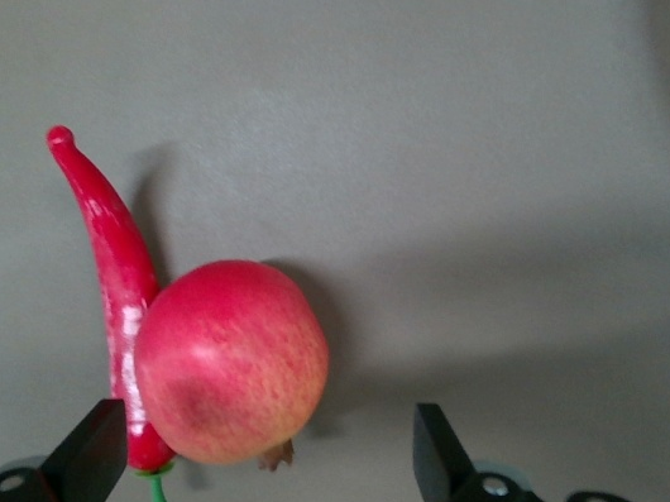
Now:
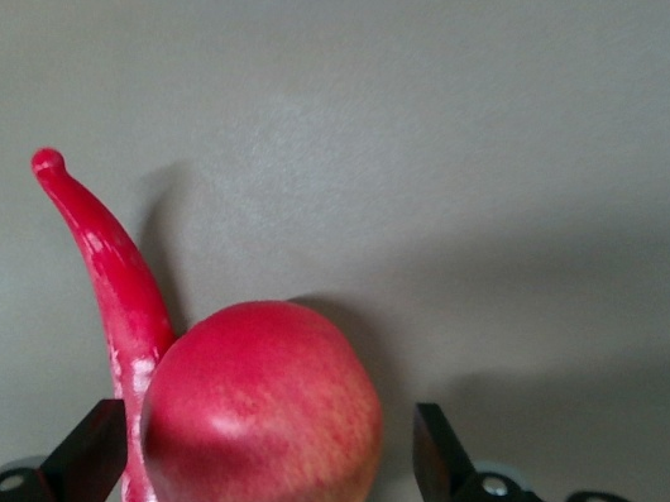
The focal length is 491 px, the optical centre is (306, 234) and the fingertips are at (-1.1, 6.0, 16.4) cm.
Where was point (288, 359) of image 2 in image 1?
[255, 302]
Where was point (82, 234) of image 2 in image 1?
[85, 200]
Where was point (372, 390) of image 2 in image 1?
[321, 333]
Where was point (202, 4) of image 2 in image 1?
[193, 6]
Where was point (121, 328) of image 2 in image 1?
[115, 280]
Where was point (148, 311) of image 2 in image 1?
[138, 267]
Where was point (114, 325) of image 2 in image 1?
[109, 278]
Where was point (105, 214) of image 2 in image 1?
[105, 184]
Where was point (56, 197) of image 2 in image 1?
[66, 168]
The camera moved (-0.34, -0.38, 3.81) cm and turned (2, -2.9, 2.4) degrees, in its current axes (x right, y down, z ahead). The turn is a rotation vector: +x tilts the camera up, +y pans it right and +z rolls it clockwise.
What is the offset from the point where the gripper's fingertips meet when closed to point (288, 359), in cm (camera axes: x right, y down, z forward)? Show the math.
In image 1: (255, 302)
Lens distortion: small
Without the rotation = (255, 302) rotated by (-2, 2.9, -2.4) degrees = (283, 321)
Shift in y = 321 - 359 = -38 px
Pixels from centre = 321 - 234 = 87 px
Depth = (focal length × move down - pixels from centre × move ahead) / shift = (491 × (-0.38) - 87 × 3.81) / (-38) = (-186.58 - 331.47) / (-38) = -518.05 / (-38) = 13.6 cm
Right of the camera = (x - centre x) × depth / focal length = (288 - 306) × 13.6 / 491 = -0.5 cm
Down from the camera = (y - centre y) × depth / focal length = (359 - 234) × 13.6 / 491 = 3.5 cm
From the fingertips = (right, down, depth) - fingertips = (-0.5, 3.5, 13.6) - (-1.1, 6.0, 16.4) = (0.6, -2.5, -2.8) cm
Is that point where the fingertips would close? no
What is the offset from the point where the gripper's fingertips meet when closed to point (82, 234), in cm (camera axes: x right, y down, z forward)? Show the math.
In image 1: (85, 200)
Lens distortion: small
Without the rotation = (85, 200) rotated by (-2, 2.9, -2.4) degrees = (114, 226)
Shift in x = 114 - 82 = 32 px
Pixels from centre = 114 - 306 = -192 px
Depth = (focal length × move right - pixels from centre × move ahead) / shift = (491 × (-0.34) - (-192) × 3.81) / 32 = (-166.94 - (-731.52)) / 32 = 564.58 / 32 = 17.6 cm
Right of the camera = (x - centre x) × depth / focal length = (82 - 306) × 17.6 / 491 = -8.0 cm
Down from the camera = (y - centre y) × depth / focal length = (234 - 234) × 17.6 / 491 = 0.0 cm
From the fingertips = (right, down, depth) - fingertips = (-8.0, 0.0, 17.6) - (-1.1, 6.0, 16.4) = (-6.9, -6.0, 1.2) cm
Is that point where the fingertips would close? no
